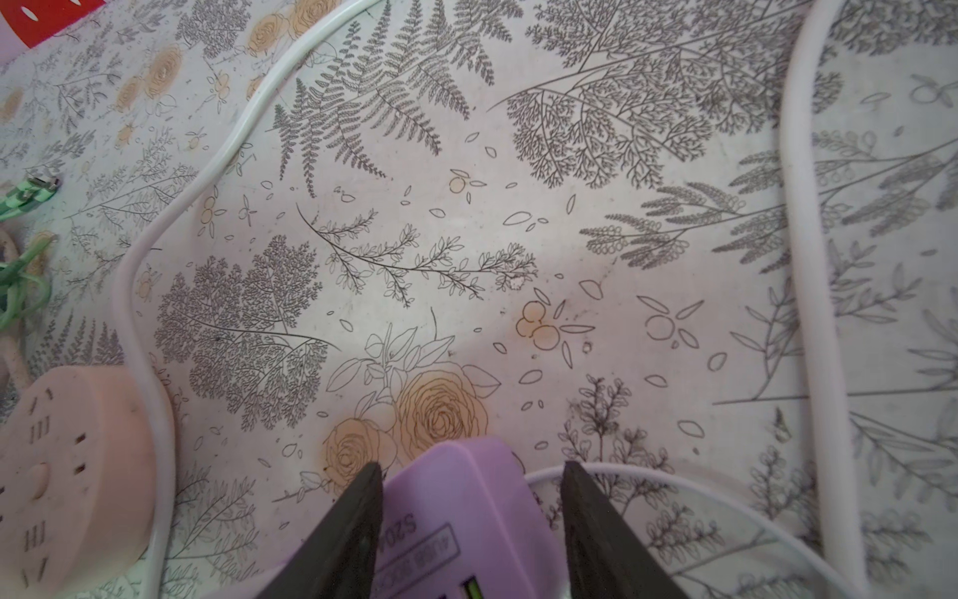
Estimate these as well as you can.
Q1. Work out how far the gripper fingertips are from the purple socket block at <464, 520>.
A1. About 10 mm straight-line.

